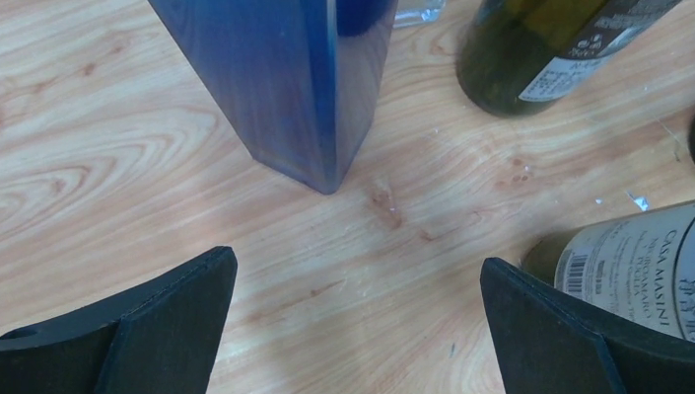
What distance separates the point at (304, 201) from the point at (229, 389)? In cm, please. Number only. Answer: 11.8
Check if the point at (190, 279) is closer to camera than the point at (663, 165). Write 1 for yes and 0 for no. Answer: 1
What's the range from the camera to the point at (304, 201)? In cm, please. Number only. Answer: 26.6
